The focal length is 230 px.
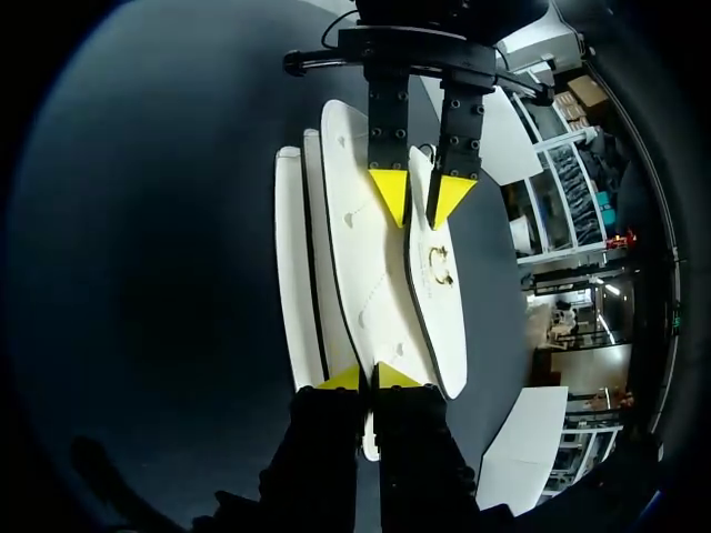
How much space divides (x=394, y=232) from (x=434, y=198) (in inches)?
1.40

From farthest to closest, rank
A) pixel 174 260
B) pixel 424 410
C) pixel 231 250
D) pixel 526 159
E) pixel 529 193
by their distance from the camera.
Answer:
pixel 529 193, pixel 526 159, pixel 231 250, pixel 174 260, pixel 424 410

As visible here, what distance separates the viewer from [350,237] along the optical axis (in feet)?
0.368

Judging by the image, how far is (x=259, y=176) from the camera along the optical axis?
0.439ft

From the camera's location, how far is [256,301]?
12.4 centimetres

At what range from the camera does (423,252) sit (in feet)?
0.486

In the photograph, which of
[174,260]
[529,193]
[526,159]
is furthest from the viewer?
[529,193]

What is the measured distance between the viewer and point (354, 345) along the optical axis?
0.334 ft

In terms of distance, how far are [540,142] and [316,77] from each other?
9.272 feet

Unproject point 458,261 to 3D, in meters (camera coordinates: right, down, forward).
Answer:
(0.118, -0.018, 0.291)

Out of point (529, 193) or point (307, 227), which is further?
point (529, 193)

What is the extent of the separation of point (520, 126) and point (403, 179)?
0.368 m

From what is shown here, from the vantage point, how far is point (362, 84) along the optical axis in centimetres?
22.7

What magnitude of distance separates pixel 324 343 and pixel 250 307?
0.164ft

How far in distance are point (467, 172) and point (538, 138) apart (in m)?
2.925

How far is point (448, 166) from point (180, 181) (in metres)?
0.163

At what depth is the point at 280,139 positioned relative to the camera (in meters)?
0.146

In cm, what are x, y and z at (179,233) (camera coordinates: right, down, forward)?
(-10.3, -2.3, 9.7)

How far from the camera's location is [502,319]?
0.395 metres

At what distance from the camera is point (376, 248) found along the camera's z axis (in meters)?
0.126

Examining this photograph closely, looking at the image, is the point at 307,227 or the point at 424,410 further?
the point at 307,227

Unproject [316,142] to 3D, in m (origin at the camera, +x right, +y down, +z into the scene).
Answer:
(-0.041, -0.106, 0.163)

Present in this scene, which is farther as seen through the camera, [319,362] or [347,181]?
[319,362]
